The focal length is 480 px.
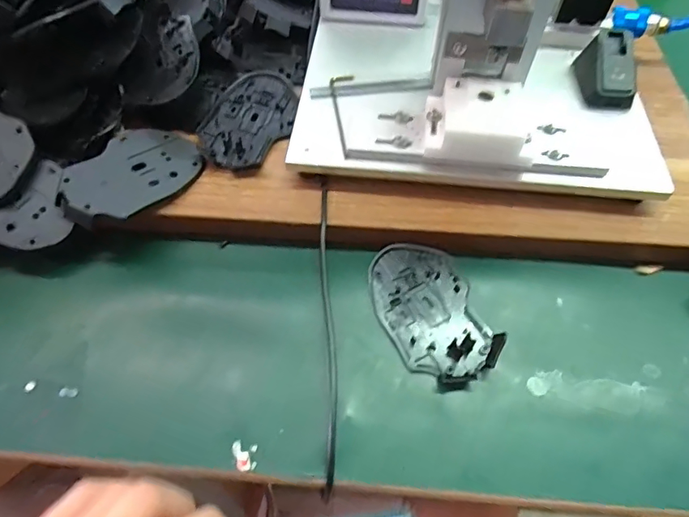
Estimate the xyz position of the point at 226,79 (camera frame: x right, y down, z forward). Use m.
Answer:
(-0.112, -0.170, 0.452)

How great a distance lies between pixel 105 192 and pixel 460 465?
0.326 meters

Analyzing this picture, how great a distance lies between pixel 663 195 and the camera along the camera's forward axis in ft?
1.222

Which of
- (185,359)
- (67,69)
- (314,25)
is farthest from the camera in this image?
(314,25)

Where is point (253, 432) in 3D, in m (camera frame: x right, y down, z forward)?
(-0.061, 0.116, 0.319)

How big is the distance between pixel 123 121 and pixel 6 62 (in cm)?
10.7

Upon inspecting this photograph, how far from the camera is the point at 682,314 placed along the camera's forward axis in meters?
0.366

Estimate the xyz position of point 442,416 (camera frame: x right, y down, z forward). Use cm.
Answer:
(6.7, 10.7, 32.5)

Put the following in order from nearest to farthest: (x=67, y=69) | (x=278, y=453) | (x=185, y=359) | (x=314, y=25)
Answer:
(x=278, y=453) → (x=185, y=359) → (x=67, y=69) → (x=314, y=25)

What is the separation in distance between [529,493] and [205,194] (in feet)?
1.059

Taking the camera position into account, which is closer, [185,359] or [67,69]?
[185,359]

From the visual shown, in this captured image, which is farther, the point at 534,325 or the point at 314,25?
the point at 314,25

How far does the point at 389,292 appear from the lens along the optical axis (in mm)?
368

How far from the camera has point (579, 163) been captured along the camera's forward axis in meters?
0.372

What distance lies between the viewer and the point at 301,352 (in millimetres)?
340

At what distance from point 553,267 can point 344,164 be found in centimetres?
18.9

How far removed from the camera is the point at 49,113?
398 mm

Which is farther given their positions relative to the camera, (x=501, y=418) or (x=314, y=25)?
(x=314, y=25)

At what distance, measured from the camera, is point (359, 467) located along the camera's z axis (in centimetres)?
30.8

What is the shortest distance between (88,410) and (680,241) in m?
0.460

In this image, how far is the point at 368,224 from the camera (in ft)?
1.258

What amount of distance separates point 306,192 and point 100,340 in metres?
0.193

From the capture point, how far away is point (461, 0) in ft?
1.163
